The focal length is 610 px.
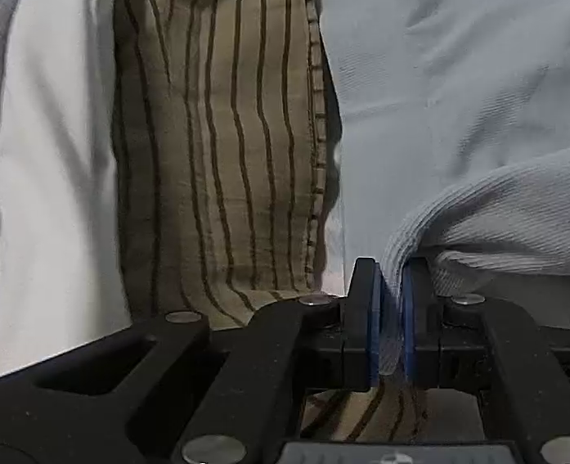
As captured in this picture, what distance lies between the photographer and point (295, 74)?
0.258 meters

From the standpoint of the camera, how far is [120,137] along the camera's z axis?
0.215 metres

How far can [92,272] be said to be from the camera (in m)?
0.137

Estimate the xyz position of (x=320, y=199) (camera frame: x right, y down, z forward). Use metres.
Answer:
(0.015, -0.013, 0.251)

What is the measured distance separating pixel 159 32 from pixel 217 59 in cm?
2.7

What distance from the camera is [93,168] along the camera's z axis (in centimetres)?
16.6

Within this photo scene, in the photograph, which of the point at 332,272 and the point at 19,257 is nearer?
the point at 19,257

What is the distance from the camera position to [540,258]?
15.5 cm

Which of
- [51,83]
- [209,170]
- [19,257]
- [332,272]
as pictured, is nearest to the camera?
[19,257]

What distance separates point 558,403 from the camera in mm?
70

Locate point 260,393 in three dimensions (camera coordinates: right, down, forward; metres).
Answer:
(-0.004, 0.021, 0.079)

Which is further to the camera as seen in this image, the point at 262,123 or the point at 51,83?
the point at 262,123

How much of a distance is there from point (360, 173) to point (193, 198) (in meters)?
0.077

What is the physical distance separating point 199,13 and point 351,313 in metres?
0.186

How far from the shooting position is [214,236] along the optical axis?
0.696 feet

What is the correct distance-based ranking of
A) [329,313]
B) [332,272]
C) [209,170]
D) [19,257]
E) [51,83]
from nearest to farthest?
[329,313] → [19,257] → [51,83] → [209,170] → [332,272]

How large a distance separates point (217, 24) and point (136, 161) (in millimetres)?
81

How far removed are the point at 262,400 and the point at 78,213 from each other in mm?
86

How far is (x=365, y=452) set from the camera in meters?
0.065

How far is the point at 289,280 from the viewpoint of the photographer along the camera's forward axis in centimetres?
23.3

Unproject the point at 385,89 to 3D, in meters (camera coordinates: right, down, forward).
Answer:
(0.044, -0.062, 0.258)

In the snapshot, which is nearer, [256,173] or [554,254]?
[554,254]

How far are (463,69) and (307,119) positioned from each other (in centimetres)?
6.9
